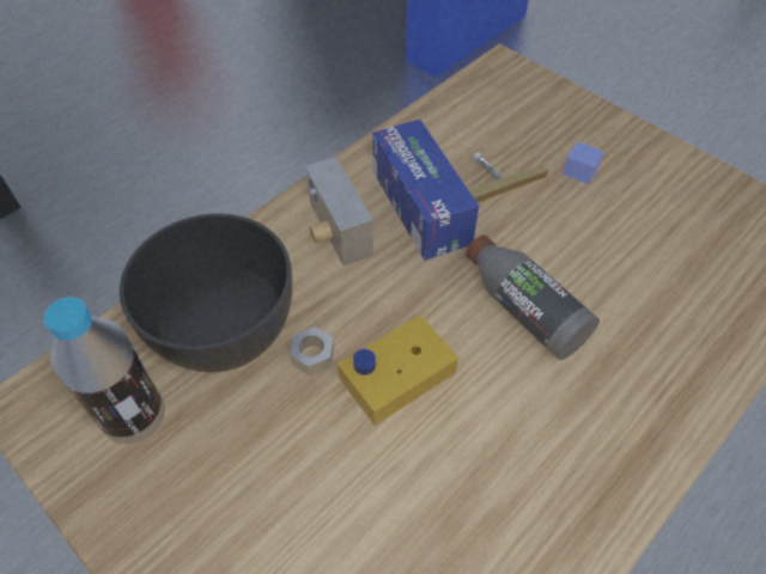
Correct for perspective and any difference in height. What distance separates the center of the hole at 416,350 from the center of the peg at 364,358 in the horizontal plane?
2 in

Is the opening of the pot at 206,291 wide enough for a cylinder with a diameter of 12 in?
no

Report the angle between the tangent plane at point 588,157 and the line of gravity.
89 degrees

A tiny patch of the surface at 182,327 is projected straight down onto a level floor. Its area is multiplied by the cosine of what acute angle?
0 degrees

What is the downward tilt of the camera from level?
54 degrees

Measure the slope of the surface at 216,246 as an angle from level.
75 degrees

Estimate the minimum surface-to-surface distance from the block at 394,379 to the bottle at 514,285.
3 in

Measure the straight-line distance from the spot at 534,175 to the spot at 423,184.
6 in

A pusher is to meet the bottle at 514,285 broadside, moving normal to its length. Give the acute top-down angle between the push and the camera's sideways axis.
37 degrees

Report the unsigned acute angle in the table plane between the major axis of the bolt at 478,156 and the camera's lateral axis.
57 degrees

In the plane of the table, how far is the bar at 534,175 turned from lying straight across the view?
26 degrees

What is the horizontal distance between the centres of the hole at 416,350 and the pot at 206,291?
8 in

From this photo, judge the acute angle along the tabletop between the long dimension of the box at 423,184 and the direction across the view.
67 degrees

